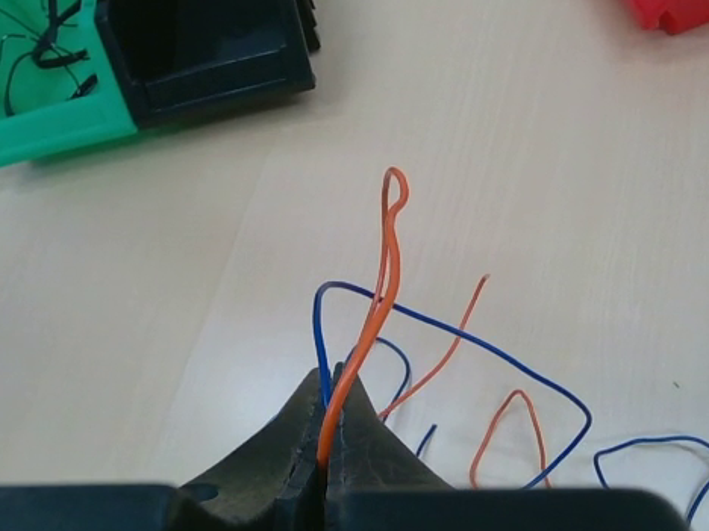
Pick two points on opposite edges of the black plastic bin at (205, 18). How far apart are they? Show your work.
Real size: about 13.0 cm
Edge pixels: (99, 31), (315, 31)
Size in pixels = 315 - 99 = 216 px
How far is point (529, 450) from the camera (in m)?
0.277
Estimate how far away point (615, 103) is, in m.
0.333
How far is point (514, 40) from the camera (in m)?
0.367
